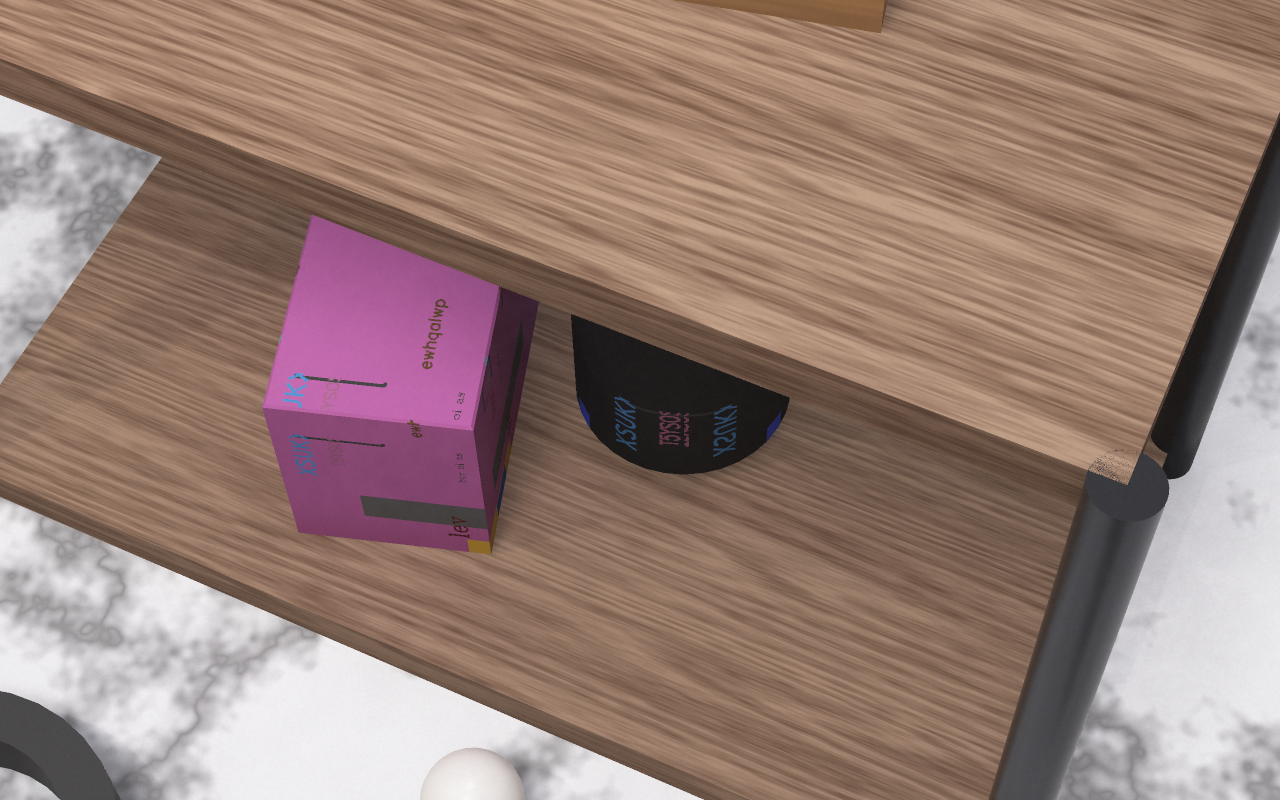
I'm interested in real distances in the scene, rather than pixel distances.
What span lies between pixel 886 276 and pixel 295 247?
1.126 ft

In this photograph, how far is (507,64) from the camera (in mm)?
513

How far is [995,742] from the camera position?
2.246 ft

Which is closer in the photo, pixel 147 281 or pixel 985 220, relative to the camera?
pixel 985 220

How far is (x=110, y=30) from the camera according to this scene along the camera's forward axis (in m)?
0.519

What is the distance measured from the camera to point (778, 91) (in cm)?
50.8

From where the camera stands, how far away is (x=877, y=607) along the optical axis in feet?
2.323

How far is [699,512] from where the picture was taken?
2.382 feet

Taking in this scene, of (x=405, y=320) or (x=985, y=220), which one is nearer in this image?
(x=985, y=220)

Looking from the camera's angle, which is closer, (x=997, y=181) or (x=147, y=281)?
(x=997, y=181)

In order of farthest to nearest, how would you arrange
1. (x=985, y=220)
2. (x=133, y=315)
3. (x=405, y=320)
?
(x=133, y=315), (x=405, y=320), (x=985, y=220)

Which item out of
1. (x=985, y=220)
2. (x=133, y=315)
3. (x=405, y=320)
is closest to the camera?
(x=985, y=220)

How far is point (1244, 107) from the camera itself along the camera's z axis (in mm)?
504

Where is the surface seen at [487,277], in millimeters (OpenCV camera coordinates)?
(-33, -26, 499)

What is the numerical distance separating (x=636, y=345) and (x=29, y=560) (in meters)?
0.214

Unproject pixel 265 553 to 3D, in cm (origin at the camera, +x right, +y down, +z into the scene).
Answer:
(-11.6, 4.7, 72.1)

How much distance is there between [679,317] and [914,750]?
248 mm

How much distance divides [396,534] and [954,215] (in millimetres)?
278

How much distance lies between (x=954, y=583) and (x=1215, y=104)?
0.242 meters

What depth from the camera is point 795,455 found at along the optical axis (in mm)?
736

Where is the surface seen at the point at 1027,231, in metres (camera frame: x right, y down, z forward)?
(0.081, -0.035, 0.487)

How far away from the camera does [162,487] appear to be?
73.3cm
